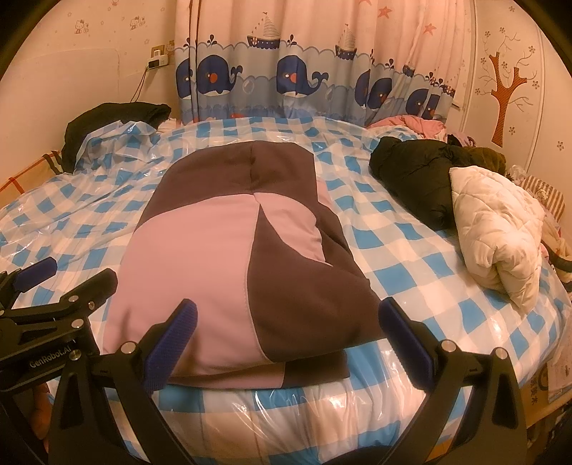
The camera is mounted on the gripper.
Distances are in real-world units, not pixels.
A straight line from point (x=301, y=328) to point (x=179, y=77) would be 126.3 centimetres long.
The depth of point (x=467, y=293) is 28.5 centimetres.
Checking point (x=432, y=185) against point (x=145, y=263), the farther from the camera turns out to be point (x=432, y=185).
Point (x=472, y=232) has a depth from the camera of 33.1 centimetres.
